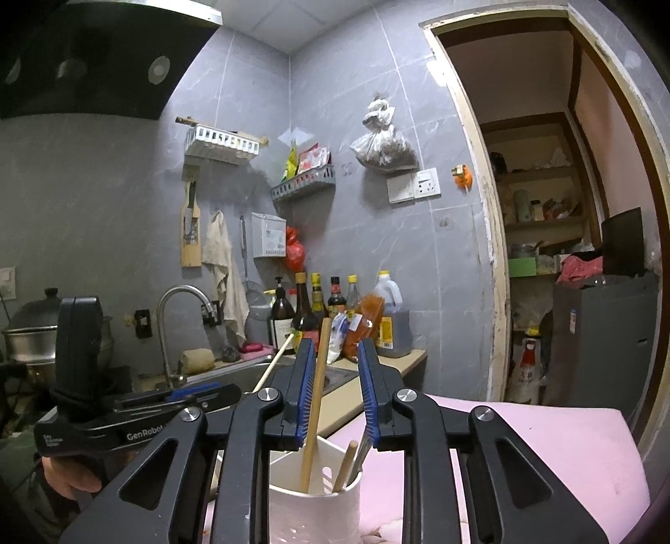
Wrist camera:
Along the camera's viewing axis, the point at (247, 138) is 0.760 metres out.
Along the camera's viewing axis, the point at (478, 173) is 0.610 metres out.
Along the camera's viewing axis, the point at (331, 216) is 0.943 metres out.
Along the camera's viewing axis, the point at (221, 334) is 0.798 metres out.
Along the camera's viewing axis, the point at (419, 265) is 0.743 metres out.
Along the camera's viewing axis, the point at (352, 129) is 0.855 metres out.
